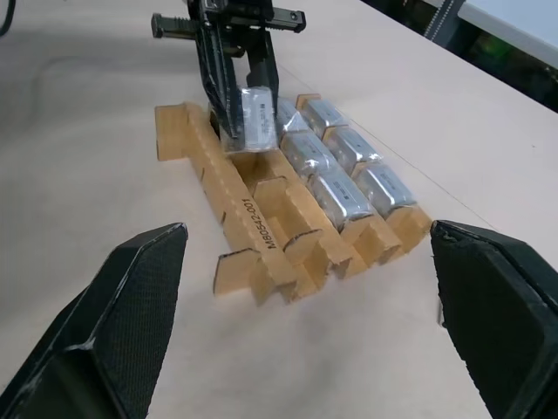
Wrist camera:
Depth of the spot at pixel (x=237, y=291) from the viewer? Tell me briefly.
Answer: Roughly 24.3 cm.
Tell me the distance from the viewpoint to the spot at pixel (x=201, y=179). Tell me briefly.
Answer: Approximately 28.5 cm.
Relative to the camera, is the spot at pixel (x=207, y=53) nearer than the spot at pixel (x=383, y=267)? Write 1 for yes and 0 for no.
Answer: 1
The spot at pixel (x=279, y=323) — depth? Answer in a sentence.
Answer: That's 23.2 cm.
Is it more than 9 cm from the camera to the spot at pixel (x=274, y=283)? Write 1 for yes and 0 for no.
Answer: 1
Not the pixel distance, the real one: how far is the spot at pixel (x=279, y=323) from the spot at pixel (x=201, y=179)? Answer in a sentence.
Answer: They're about 13.1 cm apart.
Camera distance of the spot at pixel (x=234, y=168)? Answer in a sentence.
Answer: I'd say 26.4 cm.
